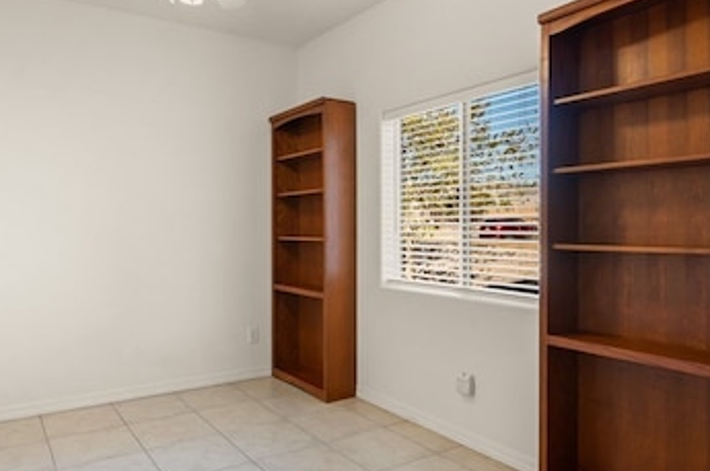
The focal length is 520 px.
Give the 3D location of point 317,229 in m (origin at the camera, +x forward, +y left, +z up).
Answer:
(4.30, 0.33, 0.05)

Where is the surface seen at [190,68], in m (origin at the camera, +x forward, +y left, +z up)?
(4.11, 1.34, 1.33)

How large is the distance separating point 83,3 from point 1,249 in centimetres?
183

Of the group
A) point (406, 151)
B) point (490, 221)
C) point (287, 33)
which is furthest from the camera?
point (287, 33)

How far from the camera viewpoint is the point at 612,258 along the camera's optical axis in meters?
2.48

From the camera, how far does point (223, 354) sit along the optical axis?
14.1 ft

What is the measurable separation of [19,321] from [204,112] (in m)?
2.09

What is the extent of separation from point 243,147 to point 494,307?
8.24 feet

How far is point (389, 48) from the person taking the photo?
12.2 feet

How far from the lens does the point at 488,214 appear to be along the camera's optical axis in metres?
3.10

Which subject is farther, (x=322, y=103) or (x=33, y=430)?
(x=322, y=103)

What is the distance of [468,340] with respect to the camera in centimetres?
315

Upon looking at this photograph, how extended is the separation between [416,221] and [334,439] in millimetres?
1491

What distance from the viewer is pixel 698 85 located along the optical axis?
2.16 m

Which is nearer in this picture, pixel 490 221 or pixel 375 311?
pixel 490 221

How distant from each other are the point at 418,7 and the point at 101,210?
2.63 metres

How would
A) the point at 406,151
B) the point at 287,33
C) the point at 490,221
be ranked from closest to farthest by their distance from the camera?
1. the point at 490,221
2. the point at 406,151
3. the point at 287,33

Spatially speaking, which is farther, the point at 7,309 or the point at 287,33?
the point at 287,33

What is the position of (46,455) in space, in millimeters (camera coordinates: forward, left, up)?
(2814, 1778, -1261)

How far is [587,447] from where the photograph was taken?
8.45ft

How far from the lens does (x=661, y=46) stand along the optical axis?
7.59ft

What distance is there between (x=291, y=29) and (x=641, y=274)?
3.16 meters

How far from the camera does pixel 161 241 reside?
3.98 metres
